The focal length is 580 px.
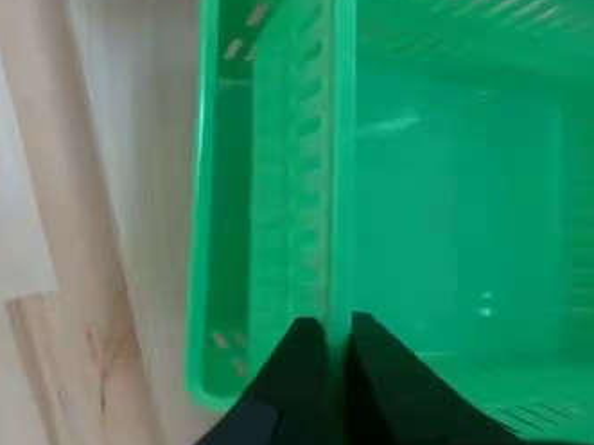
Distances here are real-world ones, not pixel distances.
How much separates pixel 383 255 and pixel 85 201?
0.397ft

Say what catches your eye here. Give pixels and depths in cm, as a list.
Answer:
- bright green basket (526, 187): 23.8 cm

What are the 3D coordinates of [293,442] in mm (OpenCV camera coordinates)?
(0, 23, 61)

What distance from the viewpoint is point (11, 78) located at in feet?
0.73

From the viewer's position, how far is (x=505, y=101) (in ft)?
0.75

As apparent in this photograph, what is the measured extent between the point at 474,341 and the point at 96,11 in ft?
0.60

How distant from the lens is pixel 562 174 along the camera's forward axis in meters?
0.24

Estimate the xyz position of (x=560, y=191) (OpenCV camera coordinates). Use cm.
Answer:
(10.7, -1.3, 24.3)

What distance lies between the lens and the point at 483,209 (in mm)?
230

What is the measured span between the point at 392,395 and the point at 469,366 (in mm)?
166

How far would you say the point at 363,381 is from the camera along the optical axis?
7.8 cm

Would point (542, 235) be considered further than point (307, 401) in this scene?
Yes

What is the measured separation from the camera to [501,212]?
0.766 ft

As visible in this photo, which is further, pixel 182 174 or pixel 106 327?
pixel 106 327

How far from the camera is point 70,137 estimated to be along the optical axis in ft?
0.76

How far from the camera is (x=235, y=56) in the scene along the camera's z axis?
16.8 centimetres

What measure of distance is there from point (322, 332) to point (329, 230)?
0.056 feet

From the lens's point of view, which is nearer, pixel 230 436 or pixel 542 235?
pixel 230 436
